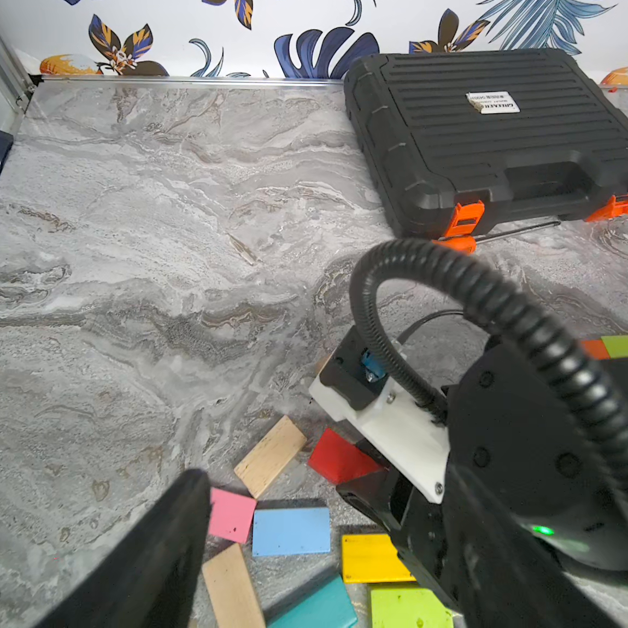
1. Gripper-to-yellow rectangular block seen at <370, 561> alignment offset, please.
33 millimeters to the right and 221 millimeters down to line up with the yellow rectangular block seen at <370, 561>.
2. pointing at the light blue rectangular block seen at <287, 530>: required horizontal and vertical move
Needs 32 millimeters to the left and 205 millimeters down to point at the light blue rectangular block seen at <287, 530>.
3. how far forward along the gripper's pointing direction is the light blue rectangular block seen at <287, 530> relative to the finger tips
111 millimeters in the pointing direction.
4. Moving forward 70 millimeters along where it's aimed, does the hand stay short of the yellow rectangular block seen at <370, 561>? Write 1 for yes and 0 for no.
1
